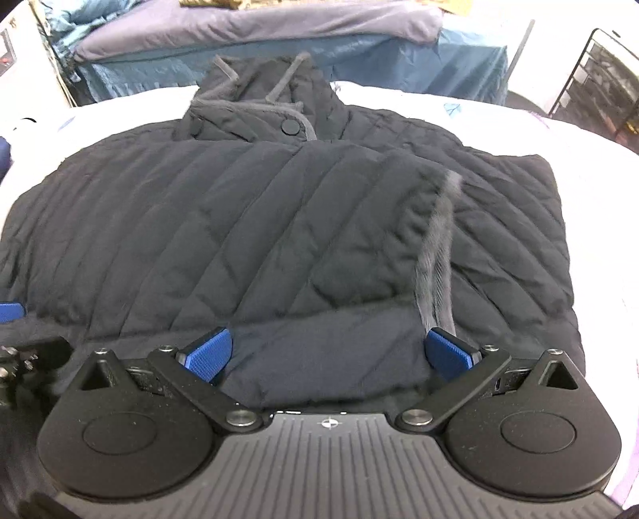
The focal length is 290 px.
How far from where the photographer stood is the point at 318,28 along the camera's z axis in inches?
19.65

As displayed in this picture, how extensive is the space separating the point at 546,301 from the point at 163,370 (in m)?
0.203

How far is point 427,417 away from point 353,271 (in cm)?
10.3

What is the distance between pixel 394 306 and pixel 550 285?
0.365 ft

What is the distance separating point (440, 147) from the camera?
215 millimetres

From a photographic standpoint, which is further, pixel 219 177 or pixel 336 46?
pixel 336 46

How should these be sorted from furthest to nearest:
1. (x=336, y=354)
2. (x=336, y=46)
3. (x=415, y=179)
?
(x=336, y=46) → (x=415, y=179) → (x=336, y=354)

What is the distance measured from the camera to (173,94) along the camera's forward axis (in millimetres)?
324

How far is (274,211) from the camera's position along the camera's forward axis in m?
0.171

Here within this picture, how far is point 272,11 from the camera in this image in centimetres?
50.4

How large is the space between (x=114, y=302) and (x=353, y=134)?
21.4 cm

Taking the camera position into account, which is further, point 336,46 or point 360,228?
point 336,46

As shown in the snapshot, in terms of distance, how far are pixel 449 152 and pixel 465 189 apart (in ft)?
0.139

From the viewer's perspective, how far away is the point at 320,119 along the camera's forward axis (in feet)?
0.742

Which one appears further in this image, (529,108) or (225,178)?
(529,108)

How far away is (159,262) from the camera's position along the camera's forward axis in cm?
15.8

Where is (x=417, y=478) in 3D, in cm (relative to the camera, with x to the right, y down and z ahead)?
(1.5, 3.7, 4.0)

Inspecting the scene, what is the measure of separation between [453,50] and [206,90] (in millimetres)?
526

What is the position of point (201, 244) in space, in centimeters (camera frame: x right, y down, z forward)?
(-7.5, -1.0, 16.4)

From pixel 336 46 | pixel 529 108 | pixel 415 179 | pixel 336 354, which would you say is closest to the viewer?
pixel 336 354

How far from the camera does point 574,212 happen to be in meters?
0.241

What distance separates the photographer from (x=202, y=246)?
0.535ft

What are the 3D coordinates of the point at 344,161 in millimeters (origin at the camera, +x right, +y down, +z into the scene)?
(9, -62, 177)
